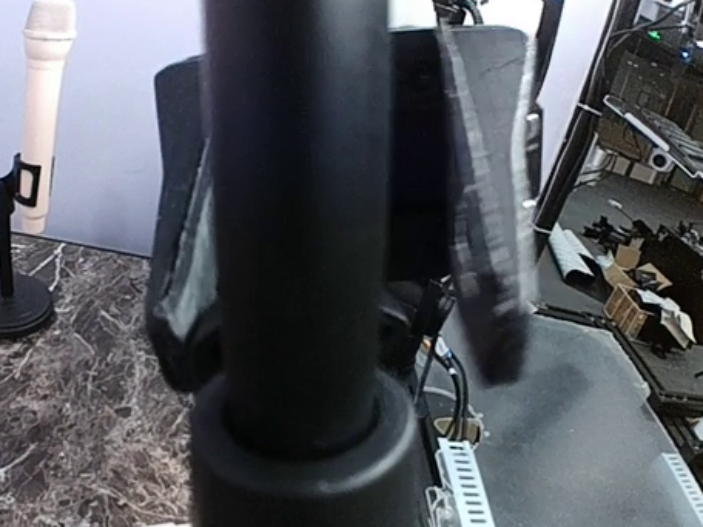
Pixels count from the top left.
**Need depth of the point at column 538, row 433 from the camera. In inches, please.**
23.8 in.

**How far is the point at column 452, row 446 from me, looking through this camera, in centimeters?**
It's 54.8 cm away.

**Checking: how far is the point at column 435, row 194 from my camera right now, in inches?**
The camera is 5.4 in from the point at column 435, row 194.

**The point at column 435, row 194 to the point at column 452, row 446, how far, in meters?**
About 0.473 m.

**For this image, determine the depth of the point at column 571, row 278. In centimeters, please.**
Close to 329.7 cm.

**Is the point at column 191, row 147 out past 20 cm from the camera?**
No

